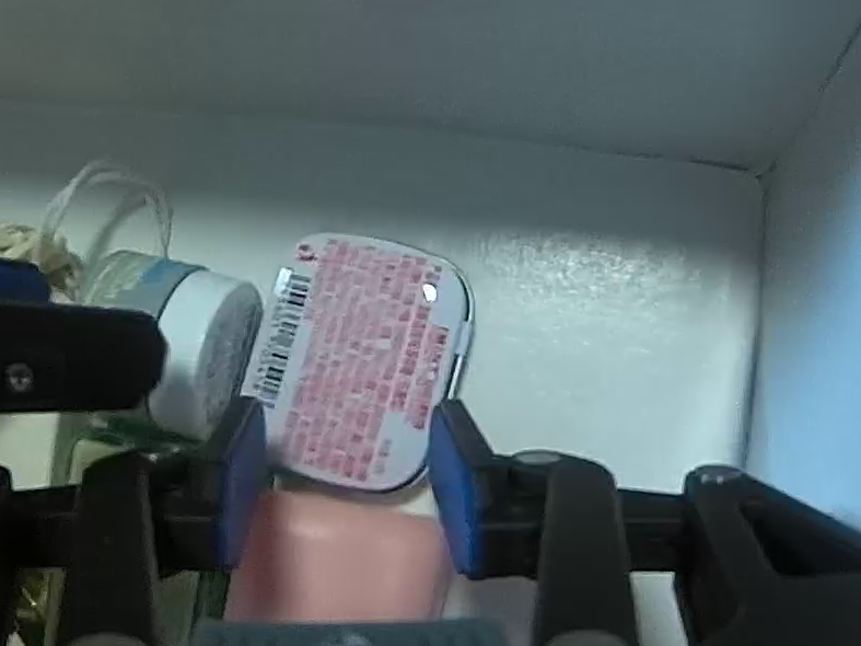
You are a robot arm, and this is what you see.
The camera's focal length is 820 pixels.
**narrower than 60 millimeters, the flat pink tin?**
yes

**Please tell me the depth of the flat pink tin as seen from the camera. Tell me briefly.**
In camera coordinates, the flat pink tin has a depth of 171 millimeters.

